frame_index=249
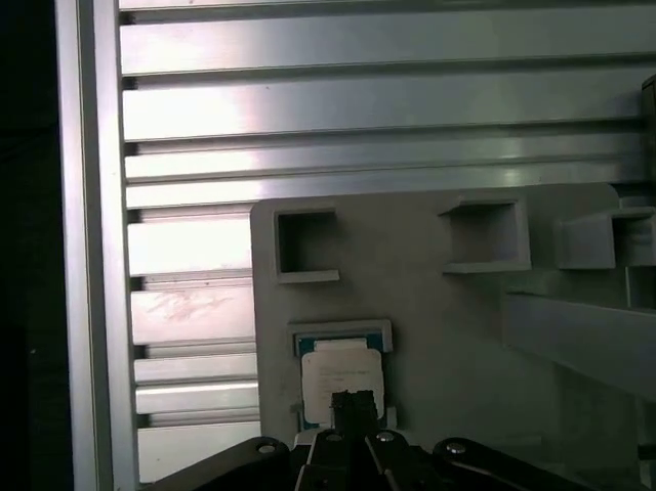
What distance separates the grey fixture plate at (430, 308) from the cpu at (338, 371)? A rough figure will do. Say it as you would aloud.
Sixty-four millimetres.
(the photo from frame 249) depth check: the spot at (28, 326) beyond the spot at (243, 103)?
Yes.
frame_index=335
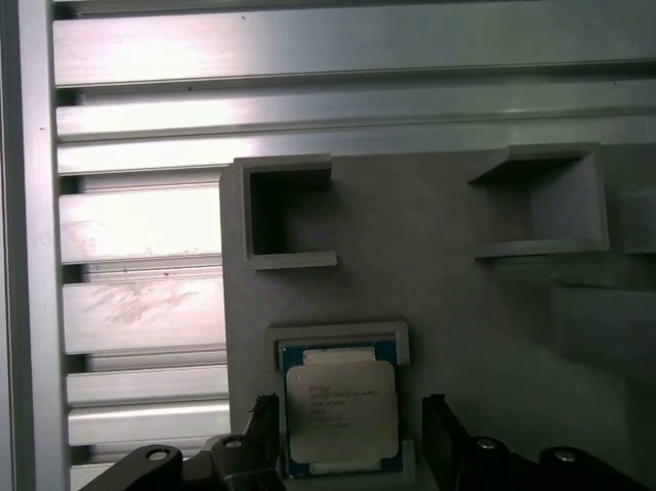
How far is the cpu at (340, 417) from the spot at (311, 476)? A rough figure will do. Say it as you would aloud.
Twenty-seven millimetres.
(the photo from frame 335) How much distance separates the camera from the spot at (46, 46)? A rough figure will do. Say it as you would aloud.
One hundred eighty-two millimetres.
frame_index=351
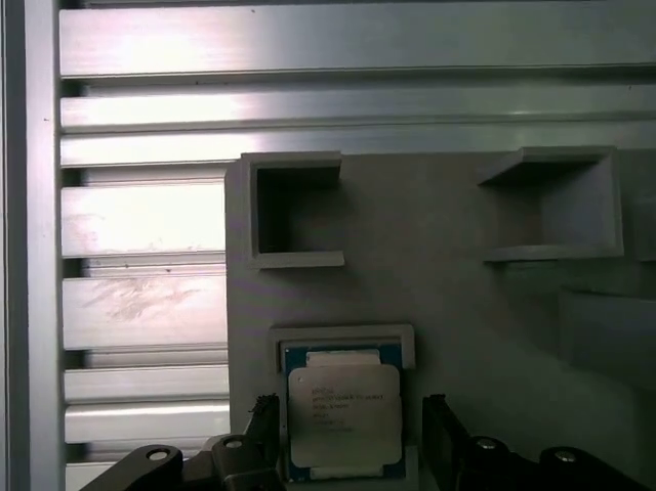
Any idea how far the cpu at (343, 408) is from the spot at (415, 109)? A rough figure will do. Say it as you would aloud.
One hundred thirty millimetres.
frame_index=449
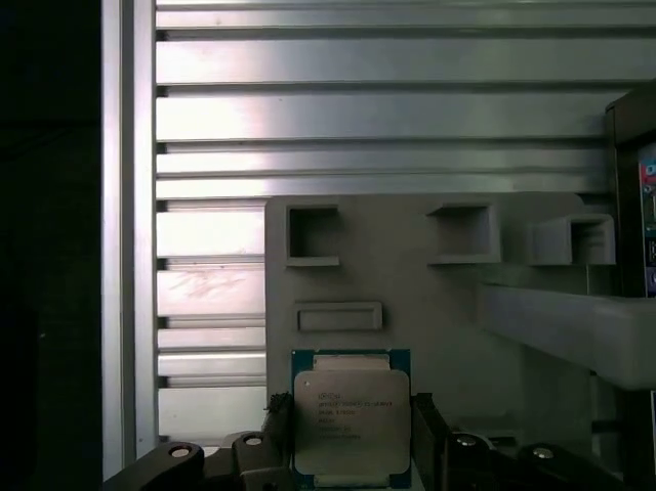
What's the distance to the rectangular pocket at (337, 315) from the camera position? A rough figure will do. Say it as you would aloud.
Two hundred fifty-eight millimetres.
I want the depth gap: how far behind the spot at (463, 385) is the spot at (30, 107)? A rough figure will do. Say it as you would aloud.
Eight hundred seven millimetres.
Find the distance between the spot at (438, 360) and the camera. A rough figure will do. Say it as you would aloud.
Two hundred sixty-nine millimetres.
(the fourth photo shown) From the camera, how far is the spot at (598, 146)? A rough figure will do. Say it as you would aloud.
Two hundred eighty-four millimetres.
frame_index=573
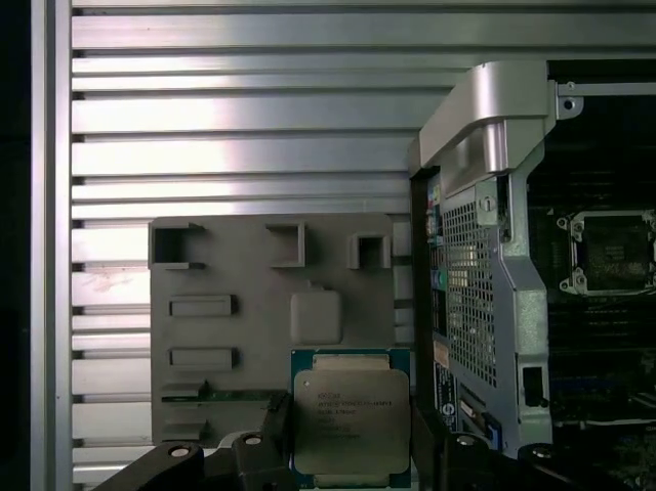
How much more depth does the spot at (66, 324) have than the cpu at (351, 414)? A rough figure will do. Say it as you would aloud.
Two hundred eighteen millimetres.
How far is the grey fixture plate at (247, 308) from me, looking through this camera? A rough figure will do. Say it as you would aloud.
Three hundred sixty-four millimetres.
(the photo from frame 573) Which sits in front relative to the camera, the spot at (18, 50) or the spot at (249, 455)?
The spot at (249, 455).
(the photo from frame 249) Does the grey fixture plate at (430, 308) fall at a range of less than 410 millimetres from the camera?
Yes.
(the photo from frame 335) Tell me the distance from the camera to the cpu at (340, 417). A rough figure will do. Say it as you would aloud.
One hundred fifty-seven millimetres.
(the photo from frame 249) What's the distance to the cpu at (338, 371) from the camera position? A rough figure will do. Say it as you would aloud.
Two hundred sixteen millimetres.
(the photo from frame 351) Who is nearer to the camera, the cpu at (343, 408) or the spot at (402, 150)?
The cpu at (343, 408).
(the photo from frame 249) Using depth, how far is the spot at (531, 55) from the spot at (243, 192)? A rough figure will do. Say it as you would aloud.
One hundred ninety-three millimetres.
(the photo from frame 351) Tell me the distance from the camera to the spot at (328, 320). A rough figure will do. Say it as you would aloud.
One hundred seventy-one millimetres.
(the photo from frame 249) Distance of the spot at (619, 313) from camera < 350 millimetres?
Yes.
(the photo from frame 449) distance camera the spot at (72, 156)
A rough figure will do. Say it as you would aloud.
One thousand eighty-nine millimetres.
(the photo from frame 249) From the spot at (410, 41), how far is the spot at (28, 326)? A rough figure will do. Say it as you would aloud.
One thousand one hundred eighty-eight millimetres.
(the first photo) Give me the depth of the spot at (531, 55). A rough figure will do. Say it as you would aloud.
Two hundred forty-five millimetres.
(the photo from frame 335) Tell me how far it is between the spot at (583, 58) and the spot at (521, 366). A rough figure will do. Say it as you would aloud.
One hundred forty-four millimetres.
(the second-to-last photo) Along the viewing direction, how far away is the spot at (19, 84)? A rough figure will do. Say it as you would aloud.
One thousand seventy-five millimetres.
